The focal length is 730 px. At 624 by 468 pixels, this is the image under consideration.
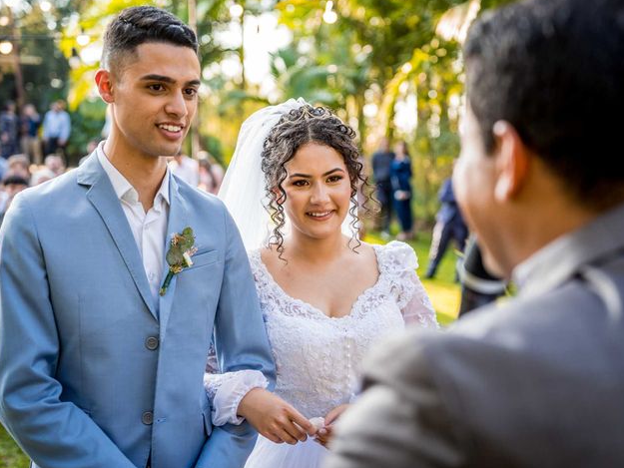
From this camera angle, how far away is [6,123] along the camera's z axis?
19.6 meters

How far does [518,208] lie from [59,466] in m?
1.72

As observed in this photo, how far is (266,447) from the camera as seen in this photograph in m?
3.13

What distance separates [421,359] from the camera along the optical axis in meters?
0.98

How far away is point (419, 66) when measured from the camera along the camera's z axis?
1500cm

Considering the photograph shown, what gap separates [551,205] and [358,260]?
2.29m

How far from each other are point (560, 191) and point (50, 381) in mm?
1703

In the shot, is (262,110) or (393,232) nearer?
(262,110)

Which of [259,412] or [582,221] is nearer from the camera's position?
[582,221]

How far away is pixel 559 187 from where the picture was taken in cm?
105

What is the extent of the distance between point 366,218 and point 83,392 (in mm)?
1920

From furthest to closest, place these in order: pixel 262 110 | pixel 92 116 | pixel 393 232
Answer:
pixel 92 116 > pixel 393 232 > pixel 262 110

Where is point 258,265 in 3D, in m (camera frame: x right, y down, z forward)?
(-0.24, 0.14, 3.25)

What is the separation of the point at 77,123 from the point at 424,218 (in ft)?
53.2

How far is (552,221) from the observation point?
1.08m

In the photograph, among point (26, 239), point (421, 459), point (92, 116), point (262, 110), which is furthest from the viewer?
point (92, 116)

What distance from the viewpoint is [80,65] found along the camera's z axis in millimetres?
17754

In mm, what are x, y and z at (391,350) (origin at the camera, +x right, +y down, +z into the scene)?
(110, 161, 1015)

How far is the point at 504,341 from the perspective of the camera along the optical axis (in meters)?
0.96

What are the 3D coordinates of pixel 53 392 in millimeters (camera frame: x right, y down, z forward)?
(-780, 479, 2213)

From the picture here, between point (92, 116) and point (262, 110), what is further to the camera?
point (92, 116)

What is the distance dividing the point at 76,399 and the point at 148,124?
0.93m

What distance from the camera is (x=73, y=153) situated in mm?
28572
